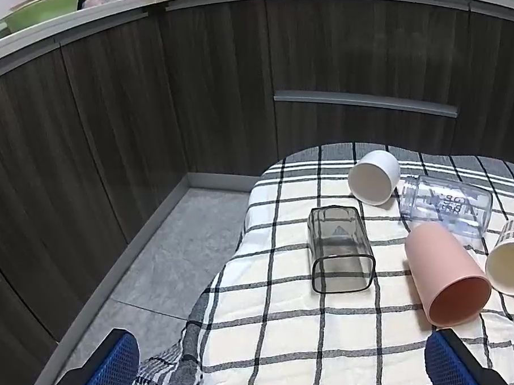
object width the white cup @ (374, 176) (cm): 6.7
pink cup pixel: (447, 282)
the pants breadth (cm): no pants in view
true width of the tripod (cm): no tripod in this image
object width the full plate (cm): not in frame
smoky square cup visible: yes
